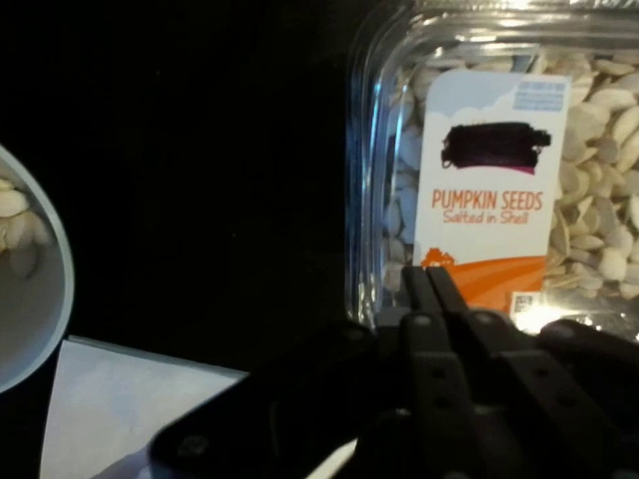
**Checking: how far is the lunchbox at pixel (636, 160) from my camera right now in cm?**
20.0 centimeters.

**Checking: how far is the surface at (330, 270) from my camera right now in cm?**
25.3 centimeters.

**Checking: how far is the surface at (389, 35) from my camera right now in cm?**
16.9 centimeters.

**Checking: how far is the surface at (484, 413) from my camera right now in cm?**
9.3 centimeters.

